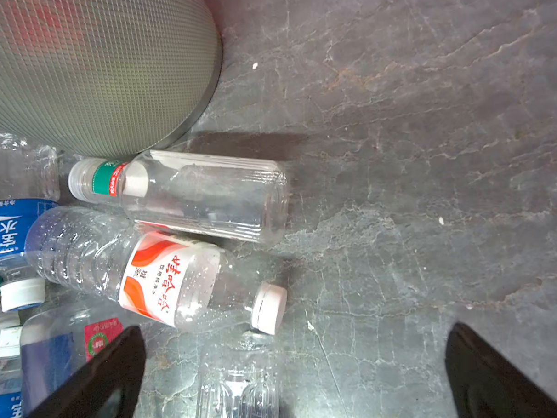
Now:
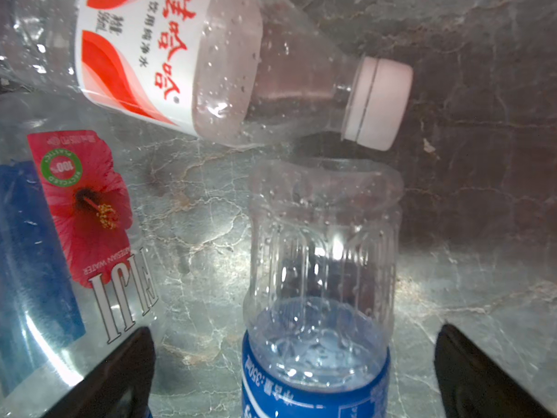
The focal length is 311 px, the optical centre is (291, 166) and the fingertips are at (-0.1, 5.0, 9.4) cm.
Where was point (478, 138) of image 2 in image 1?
[336, 321]
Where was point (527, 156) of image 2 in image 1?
[362, 333]
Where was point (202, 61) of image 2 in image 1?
[181, 294]
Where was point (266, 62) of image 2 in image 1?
[214, 292]
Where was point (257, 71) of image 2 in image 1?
[210, 296]
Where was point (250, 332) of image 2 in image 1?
out of view
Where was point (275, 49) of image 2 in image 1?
[219, 285]
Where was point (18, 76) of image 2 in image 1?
[86, 292]
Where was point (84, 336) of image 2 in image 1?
out of view
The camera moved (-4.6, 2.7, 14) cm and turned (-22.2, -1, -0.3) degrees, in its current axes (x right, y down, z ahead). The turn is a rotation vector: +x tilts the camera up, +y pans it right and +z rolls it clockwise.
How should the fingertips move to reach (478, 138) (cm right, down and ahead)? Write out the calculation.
Match in image 1: (336, 321)
Lens distortion: small
Corrected for the turn = (336, 321) rotated by (22.2, 1, 0.3) degrees = (336, 190)
Parallax in x = 336 − 478 = -142 px
Pixels from centre = 336 − 291 = 45 px
Depth = (focal length × move right − pixels from centre × move ahead) / parallax = (311 × (-4.6) − 45 × 14) / (-142) = (-1430.6 − 630) / (-142) = -2060.6 / (-142) = 14.5 cm
Right of the camera = (x − centre x) × depth / focal length = (478 − 291) × 14.5 / 311 = 8.7 cm
Down from the camera = (y − centre y) × depth / focal length = (138 − 166) × 14.5 / 311 = -1.3 cm
Offset = (right, down, depth) − fingertips = (8.7, -1.3, 14.5) − (-0.1, 5.0, 9.4) = (8.8, -6.3, 5.1) cm
Between the fingers? no
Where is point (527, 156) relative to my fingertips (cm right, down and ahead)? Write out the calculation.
Match in image 1: (362, 333)
Lens distortion: small
Corrected for the turn = (362, 333) rotated by (22.2, 1, 0.3) degrees = (359, 200)
Parallax in x = 359 − 527 = -168 px
Pixels from centre = 359 − 291 = 68 px
Depth = (focal length × move right − pixels from centre × move ahead) / parallax = (311 × (-4.6) − 68 × 14) / (-168) = (-1430.6 − 952) / (-168) = -2382.6 / (-168) = 14.2 cm
Right of the camera = (x − centre x) × depth / focal length = (527 − 291) × 14.2 / 311 = 10.8 cm
Down from the camera = (y − centre y) × depth / focal length = (156 − 166) × 14.2 / 311 = -0.5 cm
Offset = (right, down, depth) − fingertips = (10.8, -0.5, 14.2) − (-0.1, 5.0, 9.4) = (10.9, -5.5, 4.8) cm
Between the fingers? no
